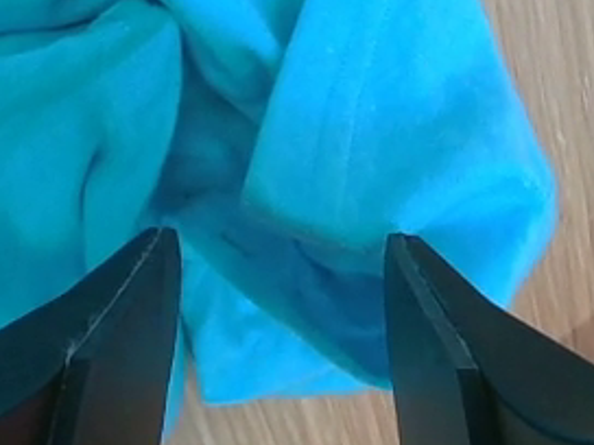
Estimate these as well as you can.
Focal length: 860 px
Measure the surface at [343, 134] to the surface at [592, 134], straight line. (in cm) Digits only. 18.5
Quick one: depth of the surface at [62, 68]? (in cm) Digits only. 17.5
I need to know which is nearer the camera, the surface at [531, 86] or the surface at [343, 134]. surface at [343, 134]
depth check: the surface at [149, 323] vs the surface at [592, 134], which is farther surface at [592, 134]
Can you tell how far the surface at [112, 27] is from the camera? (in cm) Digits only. 17.7
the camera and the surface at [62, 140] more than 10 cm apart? Yes
